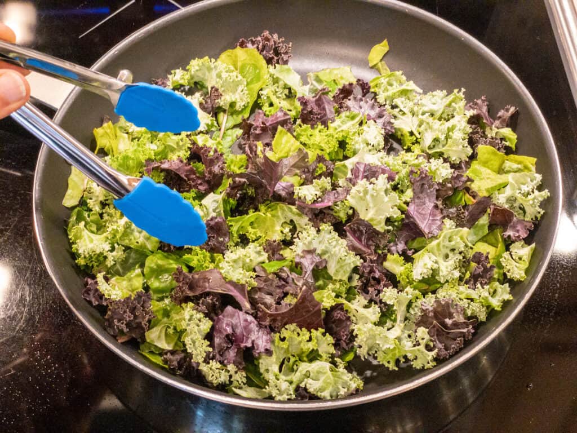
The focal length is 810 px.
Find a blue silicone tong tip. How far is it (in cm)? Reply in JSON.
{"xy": [128, 189], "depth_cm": 16.9}
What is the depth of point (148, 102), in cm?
18.1
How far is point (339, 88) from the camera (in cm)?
22.1
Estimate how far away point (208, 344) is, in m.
0.18
